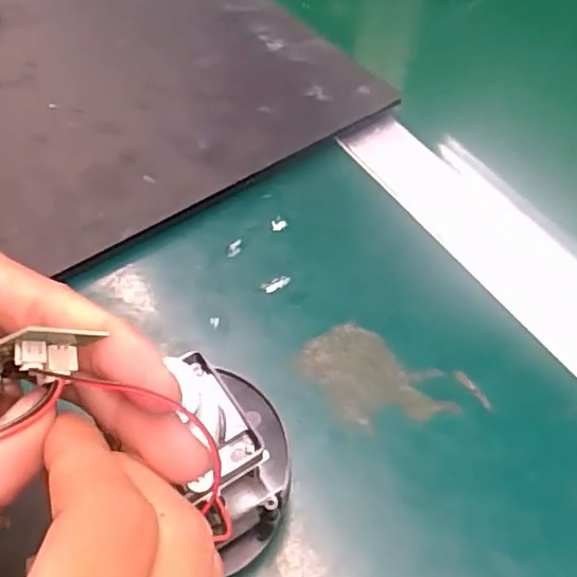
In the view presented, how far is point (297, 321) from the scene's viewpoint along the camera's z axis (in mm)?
298

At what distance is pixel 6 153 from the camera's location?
1.139 feet

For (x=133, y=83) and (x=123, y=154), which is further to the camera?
(x=133, y=83)

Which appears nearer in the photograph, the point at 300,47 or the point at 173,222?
the point at 173,222

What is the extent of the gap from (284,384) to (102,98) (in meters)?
0.212

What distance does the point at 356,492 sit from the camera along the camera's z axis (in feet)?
0.820

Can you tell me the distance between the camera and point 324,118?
0.367m

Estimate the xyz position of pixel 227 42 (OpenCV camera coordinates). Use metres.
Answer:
(-0.040, -0.161, 0.411)

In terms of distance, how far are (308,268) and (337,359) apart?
5.4 centimetres

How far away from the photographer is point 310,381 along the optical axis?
10.98 inches

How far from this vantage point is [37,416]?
14.8 centimetres

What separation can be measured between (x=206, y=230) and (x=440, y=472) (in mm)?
161

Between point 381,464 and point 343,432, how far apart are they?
20mm

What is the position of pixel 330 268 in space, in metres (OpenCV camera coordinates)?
(0.021, -0.010, 0.318)

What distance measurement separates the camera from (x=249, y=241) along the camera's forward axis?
1.070 feet

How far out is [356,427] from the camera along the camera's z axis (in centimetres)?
26.6

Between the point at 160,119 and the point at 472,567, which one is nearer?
the point at 472,567

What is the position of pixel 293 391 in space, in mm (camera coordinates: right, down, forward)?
(2, 45, 276)

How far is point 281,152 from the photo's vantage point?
1.149 feet

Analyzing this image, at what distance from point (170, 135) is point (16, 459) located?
0.813 ft

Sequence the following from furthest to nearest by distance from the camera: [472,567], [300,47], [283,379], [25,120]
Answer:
[300,47]
[25,120]
[283,379]
[472,567]

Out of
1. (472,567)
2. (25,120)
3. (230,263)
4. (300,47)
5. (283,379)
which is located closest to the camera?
(472,567)

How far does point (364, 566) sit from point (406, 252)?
0.154 m
